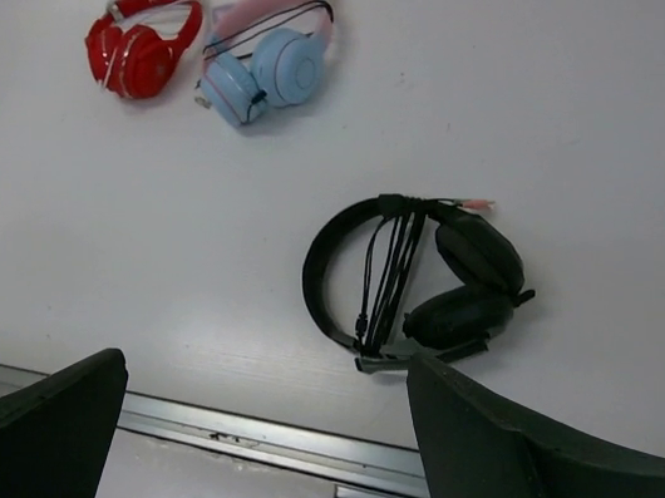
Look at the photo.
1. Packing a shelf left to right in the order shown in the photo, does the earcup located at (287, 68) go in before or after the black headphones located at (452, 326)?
Before
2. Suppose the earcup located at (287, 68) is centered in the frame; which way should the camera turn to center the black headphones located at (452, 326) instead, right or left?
Right
